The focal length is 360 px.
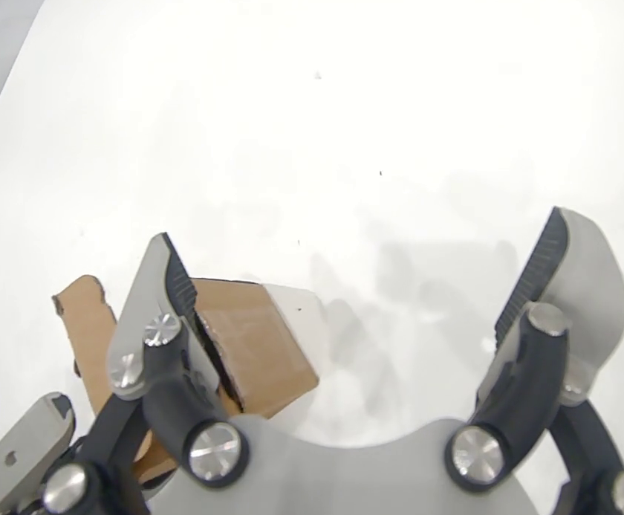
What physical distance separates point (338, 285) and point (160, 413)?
0.18 metres

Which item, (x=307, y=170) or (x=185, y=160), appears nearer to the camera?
(x=307, y=170)

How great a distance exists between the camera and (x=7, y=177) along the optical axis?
0.45 metres

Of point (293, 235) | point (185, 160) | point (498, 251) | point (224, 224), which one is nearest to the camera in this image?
point (498, 251)

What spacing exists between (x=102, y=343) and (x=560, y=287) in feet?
0.55

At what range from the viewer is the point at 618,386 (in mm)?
174

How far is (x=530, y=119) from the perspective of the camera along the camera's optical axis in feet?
0.68

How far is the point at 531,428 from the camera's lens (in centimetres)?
6.3

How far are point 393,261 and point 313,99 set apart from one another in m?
0.15

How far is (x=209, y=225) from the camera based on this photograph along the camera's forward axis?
30.0 cm

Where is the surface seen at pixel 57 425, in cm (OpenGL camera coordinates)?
(-10.5, -6.9, -15.9)

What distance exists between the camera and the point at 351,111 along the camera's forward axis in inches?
10.23

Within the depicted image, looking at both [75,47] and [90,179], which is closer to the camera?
[90,179]

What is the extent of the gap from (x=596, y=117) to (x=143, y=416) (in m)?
0.26

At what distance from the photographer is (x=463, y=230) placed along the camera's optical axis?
21.6cm

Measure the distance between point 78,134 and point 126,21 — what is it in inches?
5.80

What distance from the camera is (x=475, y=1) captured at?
23.0 cm

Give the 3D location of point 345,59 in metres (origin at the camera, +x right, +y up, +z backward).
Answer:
(0.029, 0.158, -0.269)

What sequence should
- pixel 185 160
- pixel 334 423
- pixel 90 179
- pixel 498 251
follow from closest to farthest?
1. pixel 498 251
2. pixel 334 423
3. pixel 185 160
4. pixel 90 179

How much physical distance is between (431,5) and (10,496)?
0.37m

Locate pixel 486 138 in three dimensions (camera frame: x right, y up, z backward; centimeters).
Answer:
(11.5, 7.7, -21.6)

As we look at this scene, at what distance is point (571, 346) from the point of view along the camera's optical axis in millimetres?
79
